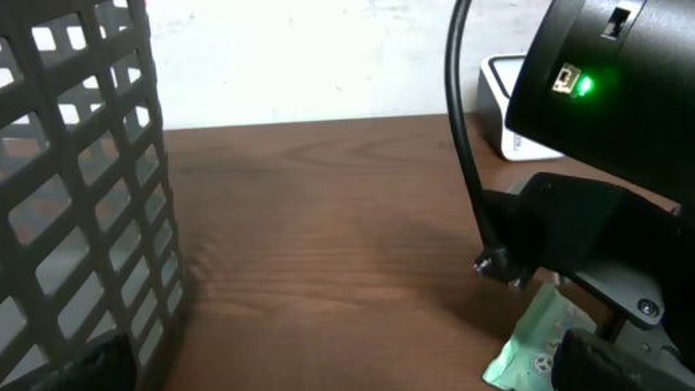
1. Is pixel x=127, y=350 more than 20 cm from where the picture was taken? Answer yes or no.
no
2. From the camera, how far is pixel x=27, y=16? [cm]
13.1 cm.
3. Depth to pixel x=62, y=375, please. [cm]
It's roughly 7.0 cm from the lens.
